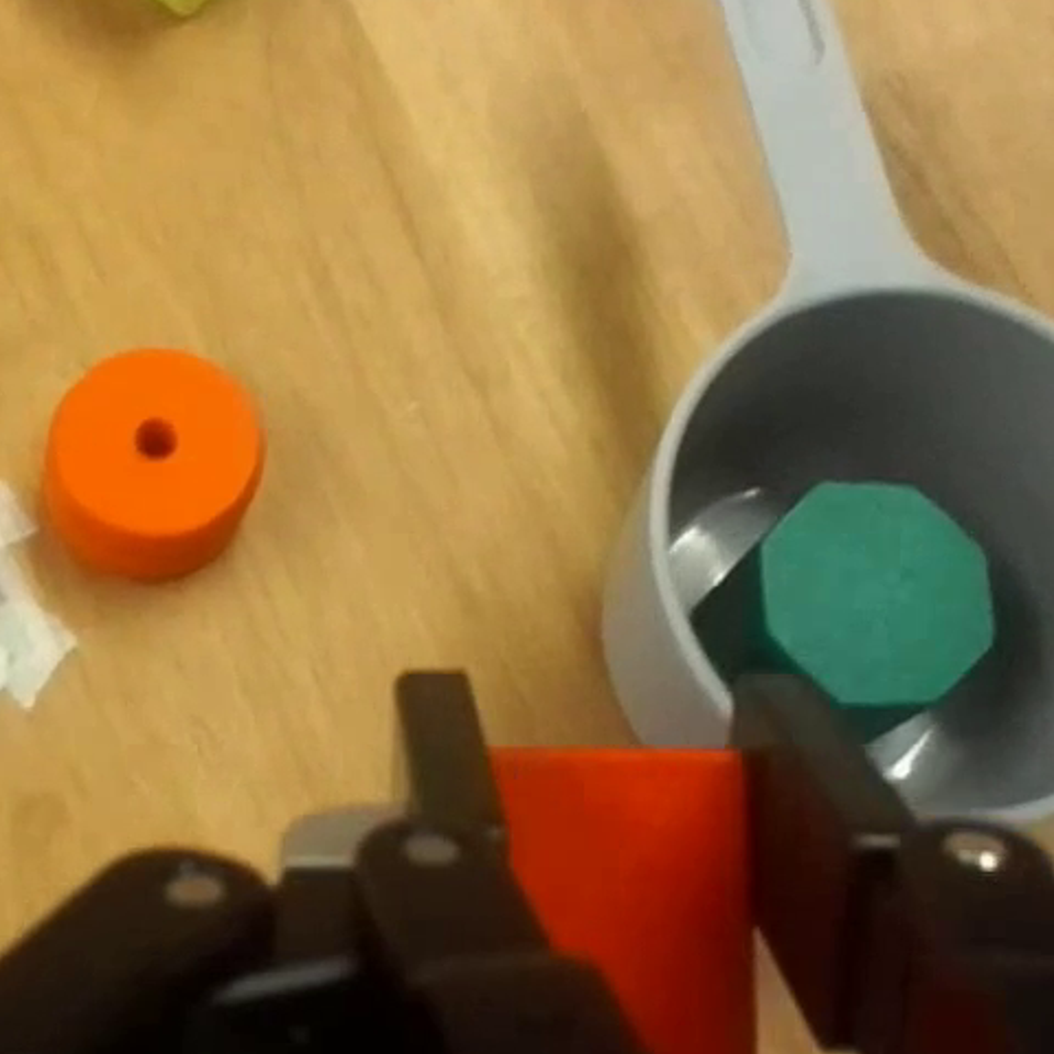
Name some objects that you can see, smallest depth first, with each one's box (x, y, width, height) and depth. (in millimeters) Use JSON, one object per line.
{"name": "green octagonal block", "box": [694, 483, 301, 257], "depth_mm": 252}
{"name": "orange cylinder", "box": [42, 349, 222, 233], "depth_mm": 275}

